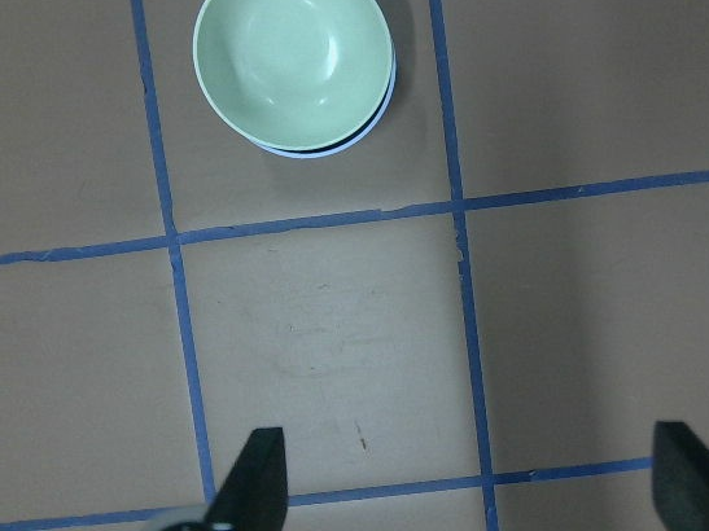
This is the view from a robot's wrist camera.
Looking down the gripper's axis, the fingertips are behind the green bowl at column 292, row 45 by 13.2in.
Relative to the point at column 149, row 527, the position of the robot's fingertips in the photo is higher.
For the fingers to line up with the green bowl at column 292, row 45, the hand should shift 4.5in to the left.
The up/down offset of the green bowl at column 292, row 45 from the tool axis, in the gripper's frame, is 6.3in up.
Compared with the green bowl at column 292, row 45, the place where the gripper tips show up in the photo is lower.
